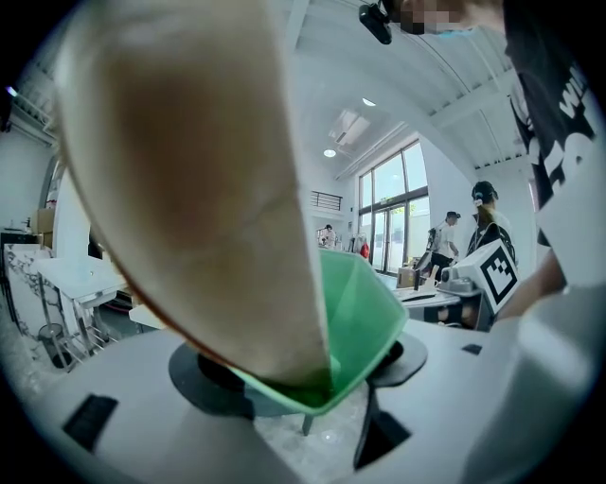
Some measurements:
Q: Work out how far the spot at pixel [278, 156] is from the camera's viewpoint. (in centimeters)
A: 6.0
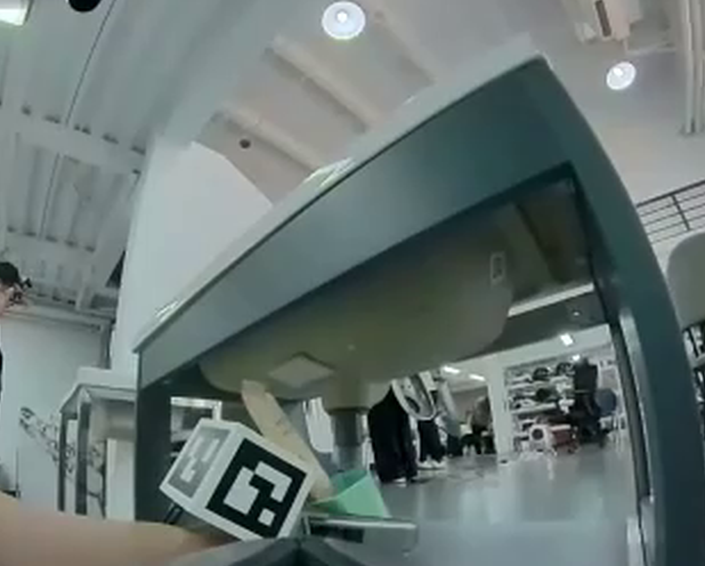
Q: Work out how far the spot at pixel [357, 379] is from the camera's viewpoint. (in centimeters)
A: 44.2
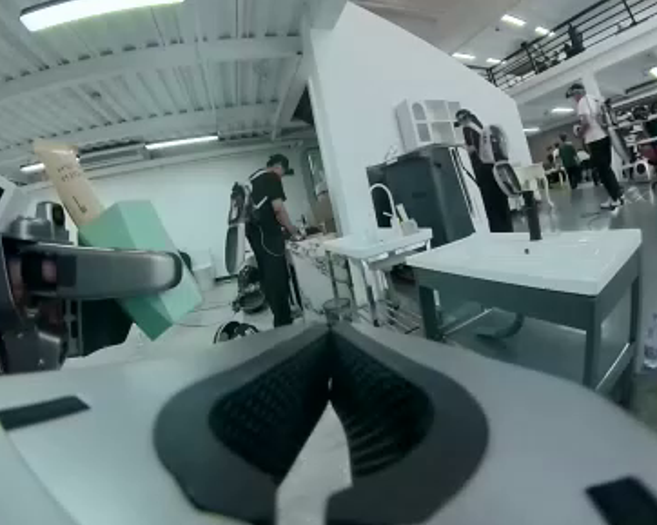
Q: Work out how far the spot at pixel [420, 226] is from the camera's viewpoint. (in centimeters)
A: 203.7
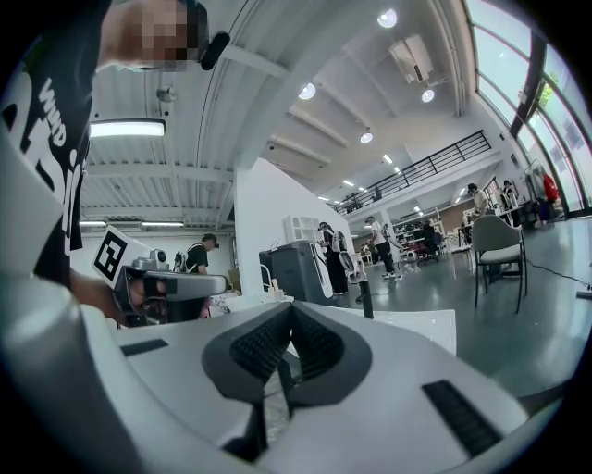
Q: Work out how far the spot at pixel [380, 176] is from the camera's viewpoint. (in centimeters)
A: 742.9
